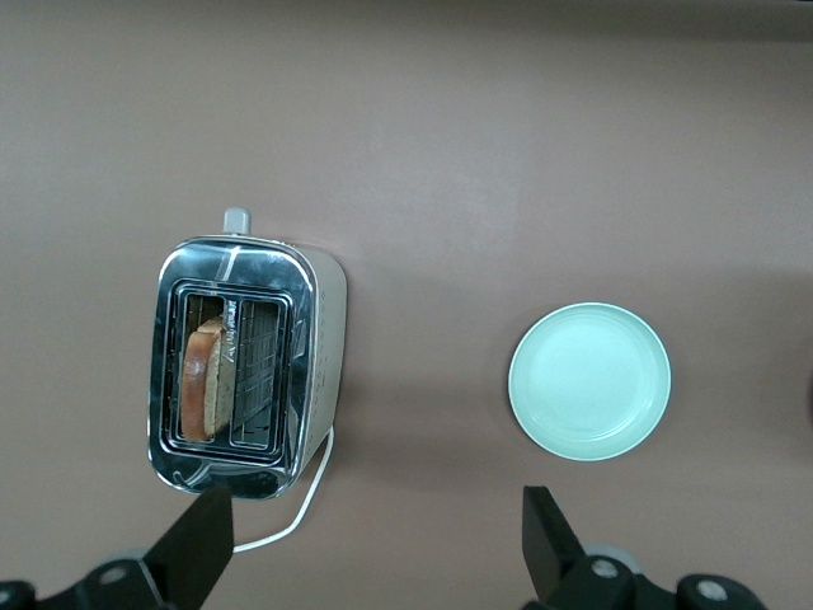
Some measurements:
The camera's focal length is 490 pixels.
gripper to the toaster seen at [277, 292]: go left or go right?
left

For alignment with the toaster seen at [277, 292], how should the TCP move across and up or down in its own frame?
left 0.112 metres; up 0.053 metres

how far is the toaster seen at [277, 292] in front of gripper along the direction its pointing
0.292 metres

